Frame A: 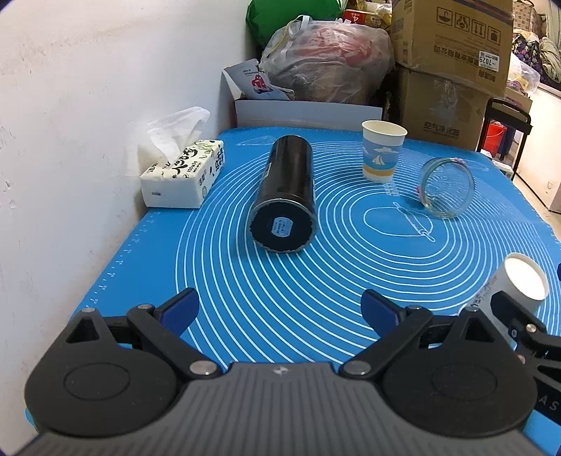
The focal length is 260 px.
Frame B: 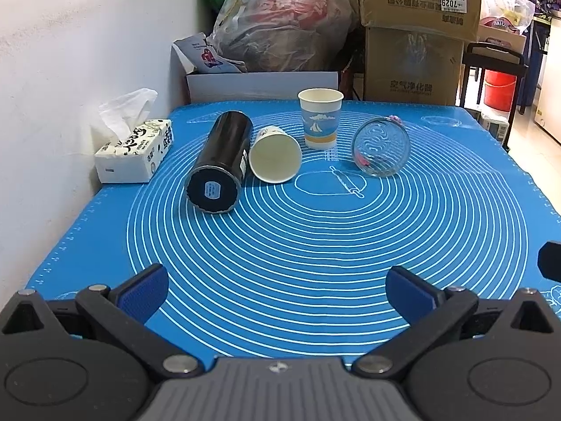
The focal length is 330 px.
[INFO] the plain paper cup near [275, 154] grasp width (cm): 7
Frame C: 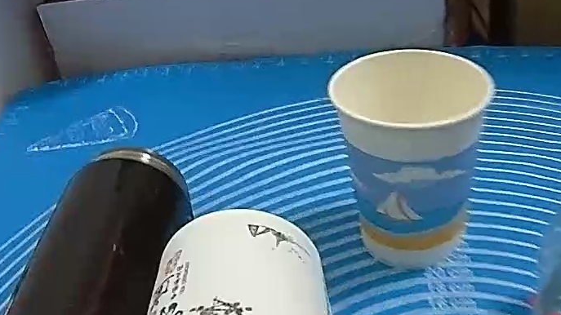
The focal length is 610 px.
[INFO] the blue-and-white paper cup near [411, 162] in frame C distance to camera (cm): 24
